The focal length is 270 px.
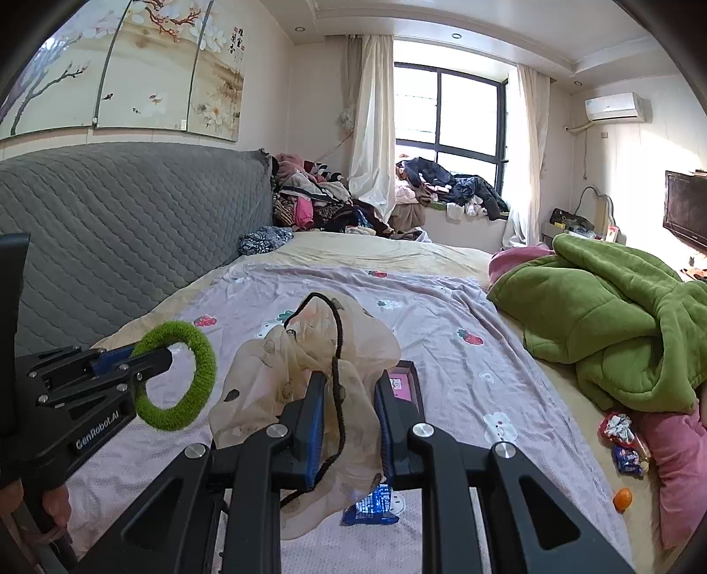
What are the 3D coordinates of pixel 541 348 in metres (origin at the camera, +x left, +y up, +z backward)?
(-0.499, -0.103, -0.581)

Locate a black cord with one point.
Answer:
(340, 342)

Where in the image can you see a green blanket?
[619, 318]

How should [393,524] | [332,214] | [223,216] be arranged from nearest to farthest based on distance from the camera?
[393,524]
[223,216]
[332,214]

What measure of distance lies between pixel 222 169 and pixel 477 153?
10.196ft

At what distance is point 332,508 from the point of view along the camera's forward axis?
0.08m

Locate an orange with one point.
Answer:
(622, 499)

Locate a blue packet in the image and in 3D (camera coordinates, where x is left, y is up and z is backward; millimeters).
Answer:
(371, 508), at (-25, -240, -261)

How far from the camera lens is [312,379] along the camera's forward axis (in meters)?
0.10

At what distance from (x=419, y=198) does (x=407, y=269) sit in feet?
5.91

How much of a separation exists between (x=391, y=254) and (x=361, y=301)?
61.9 cm

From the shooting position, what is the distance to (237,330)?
0.64 metres

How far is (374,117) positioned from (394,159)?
47.7 centimetres

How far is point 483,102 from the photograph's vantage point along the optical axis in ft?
8.11

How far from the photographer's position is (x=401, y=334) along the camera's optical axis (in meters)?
0.67

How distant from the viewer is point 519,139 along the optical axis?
2093 millimetres

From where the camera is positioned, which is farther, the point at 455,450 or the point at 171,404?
the point at 171,404

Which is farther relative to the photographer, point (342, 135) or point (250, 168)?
point (342, 135)

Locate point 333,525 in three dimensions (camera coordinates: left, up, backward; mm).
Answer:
(21, -264, -253)

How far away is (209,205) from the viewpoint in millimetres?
1063

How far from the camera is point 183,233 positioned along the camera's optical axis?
2.961 ft
